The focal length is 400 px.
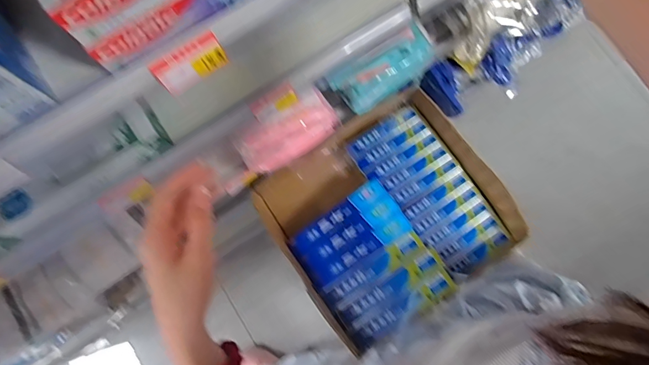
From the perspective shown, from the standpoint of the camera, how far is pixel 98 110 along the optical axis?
511 mm

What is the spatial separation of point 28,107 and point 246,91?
1.104ft

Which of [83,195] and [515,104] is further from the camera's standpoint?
[515,104]

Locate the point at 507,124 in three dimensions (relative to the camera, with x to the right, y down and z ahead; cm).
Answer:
(60.3, -19.1, 129.9)

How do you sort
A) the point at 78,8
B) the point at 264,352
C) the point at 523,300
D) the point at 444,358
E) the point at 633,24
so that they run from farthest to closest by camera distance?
the point at 264,352 → the point at 523,300 → the point at 444,358 → the point at 78,8 → the point at 633,24

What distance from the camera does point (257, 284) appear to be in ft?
4.416

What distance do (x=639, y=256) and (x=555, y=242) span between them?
9.26 inches

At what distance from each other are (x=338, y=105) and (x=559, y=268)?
3.528ft

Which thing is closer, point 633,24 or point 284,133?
point 633,24

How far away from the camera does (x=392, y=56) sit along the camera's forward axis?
69.8cm

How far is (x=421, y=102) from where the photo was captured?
864 mm

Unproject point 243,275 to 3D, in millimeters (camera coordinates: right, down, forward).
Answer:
(-265, 307, 1333)

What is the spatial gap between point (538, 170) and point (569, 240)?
26.4 centimetres

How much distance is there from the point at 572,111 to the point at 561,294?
927 millimetres

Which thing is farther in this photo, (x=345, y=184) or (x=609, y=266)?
(x=609, y=266)

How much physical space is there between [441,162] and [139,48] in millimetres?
658

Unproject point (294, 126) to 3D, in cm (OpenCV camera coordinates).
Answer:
(-5.2, -9.8, 70.0)

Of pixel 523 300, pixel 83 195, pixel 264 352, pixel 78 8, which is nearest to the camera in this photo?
pixel 78 8

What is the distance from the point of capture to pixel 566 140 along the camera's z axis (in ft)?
4.137

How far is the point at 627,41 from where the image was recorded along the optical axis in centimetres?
25.9

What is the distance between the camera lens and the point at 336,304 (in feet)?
2.647

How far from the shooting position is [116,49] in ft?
1.158

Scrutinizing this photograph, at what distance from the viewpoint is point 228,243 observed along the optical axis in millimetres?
1321
